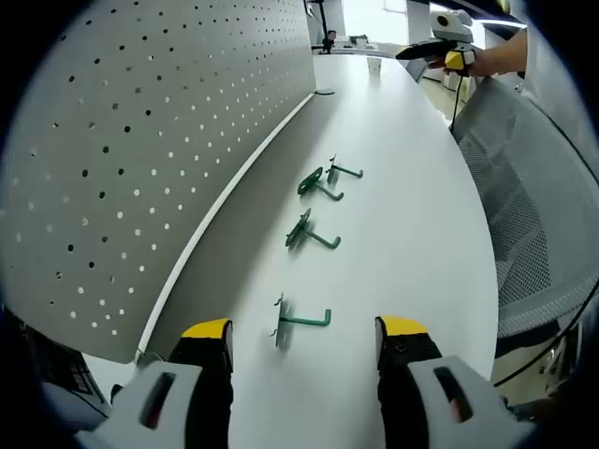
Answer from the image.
the white table located at [412, 187] depth value (cm): 22.0
the surface at [273, 224] depth value (cm): 21.5
the surface at [327, 387] depth value (cm): 11.6
the surface at [193, 167] depth value (cm): 18.8
the surface at [365, 363] depth value (cm): 12.4
the surface at [149, 262] depth value (cm): 15.2
Distance (the surface at [327, 387], the white table located at [412, 187]) (cm): 23.7
true distance the surface at [273, 224] to the surface at [149, 262] (cm): 14.2
